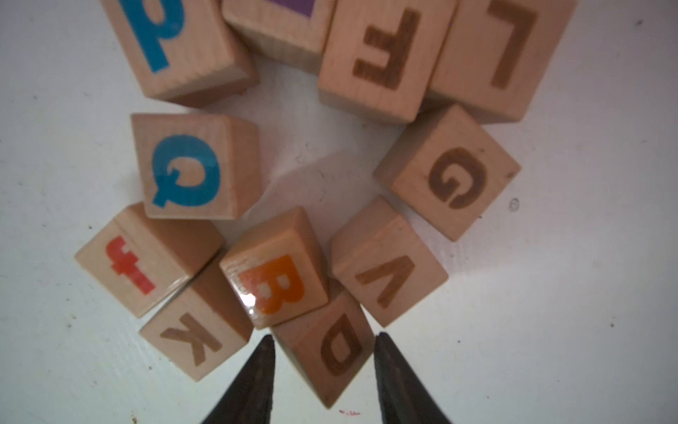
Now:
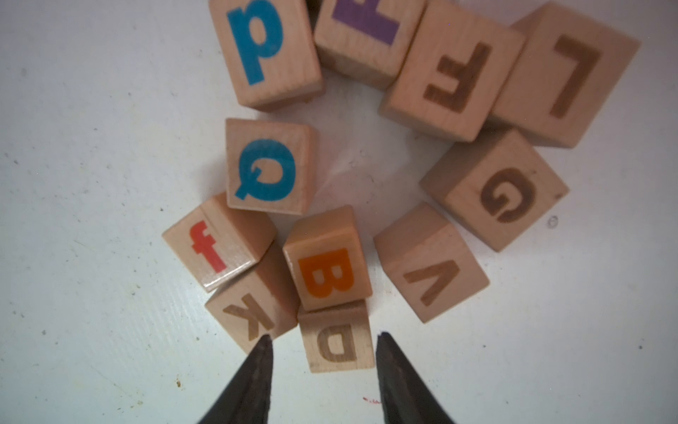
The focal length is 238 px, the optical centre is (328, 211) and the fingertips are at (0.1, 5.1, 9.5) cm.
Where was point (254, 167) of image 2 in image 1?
[170, 168]
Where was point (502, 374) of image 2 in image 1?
[480, 369]
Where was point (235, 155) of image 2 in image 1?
[147, 157]
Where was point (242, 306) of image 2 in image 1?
[182, 328]
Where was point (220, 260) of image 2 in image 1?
[146, 279]
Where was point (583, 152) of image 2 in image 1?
[536, 130]
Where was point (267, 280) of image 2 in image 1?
[207, 296]
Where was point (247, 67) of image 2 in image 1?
[147, 51]
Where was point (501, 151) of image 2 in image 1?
[445, 130]
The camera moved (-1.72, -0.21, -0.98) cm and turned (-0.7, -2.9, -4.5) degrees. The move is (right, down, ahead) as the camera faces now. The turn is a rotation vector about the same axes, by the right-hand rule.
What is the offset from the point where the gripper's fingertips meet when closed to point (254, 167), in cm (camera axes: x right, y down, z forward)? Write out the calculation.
Match in image 1: (170, 168)
Lens distortion: small
Corrected for the turn = (170, 168) rotated by (0.7, 2.9, 4.5) degrees = (190, 155)
Parallax in x = 190 - 254 = -64 px
Pixels from centre = 190 - 328 = -138 px
Depth = (focal length * move right - pixels from centre * move ahead) / parallax = (238 * (-1.72) - (-138) * (-0.98)) / (-64) = (-409.36 - 135.24) / (-64) = -544.6 / (-64) = 8.5 cm
Right of the camera = (x - centre x) * depth / focal length = (254 - 328) * 8.5 / 238 = -2.6 cm
Down from the camera = (y - centre y) * depth / focal length = (167 - 211) * 8.5 / 238 = -1.6 cm
Offset = (right, down, depth) - fingertips = (-2.6, -1.6, 8.5) - (0.1, 5.1, 9.5) = (-2.7, -6.7, -1.0) cm
If I closed now, would that point be between the fingertips? no
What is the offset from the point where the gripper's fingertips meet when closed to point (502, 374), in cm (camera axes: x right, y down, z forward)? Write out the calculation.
Match in image 1: (480, 369)
Lens distortion: small
Corrected for the turn = (480, 369) rotated by (0.7, 2.9, 4.5) degrees = (483, 382)
Parallax in x = 483 - 502 = -19 px
Pixels from centre = 483 - 328 = 155 px
Depth = (focal length * move right - pixels from centre * move ahead) / parallax = (238 * (-1.72) - 155 * (-0.98)) / (-19) = (-409.36 - (-151.9)) / (-19) = -257.46 / (-19) = 13.6 cm
Right of the camera ≈ 10.0 cm
Down from the camera ≈ 8.8 cm
Offset = (right, down, depth) - fingertips = (10.0, 8.8, 13.6) - (0.1, 5.1, 9.5) = (9.9, 3.7, 4.1) cm
If I closed now, would that point be between the fingertips? no
